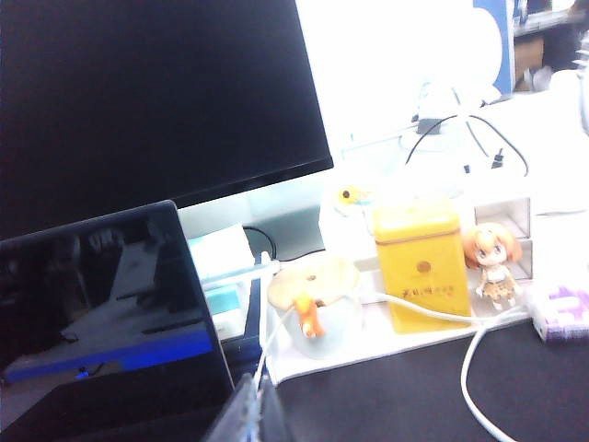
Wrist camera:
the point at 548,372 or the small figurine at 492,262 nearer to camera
The point at 548,372
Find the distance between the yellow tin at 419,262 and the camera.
Around 42.9 centimetres
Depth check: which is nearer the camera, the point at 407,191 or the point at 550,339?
The point at 550,339
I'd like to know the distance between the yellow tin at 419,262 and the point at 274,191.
Around 30.0 centimetres
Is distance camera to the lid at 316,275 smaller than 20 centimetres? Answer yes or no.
No
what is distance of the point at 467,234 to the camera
Around 45.1 centimetres
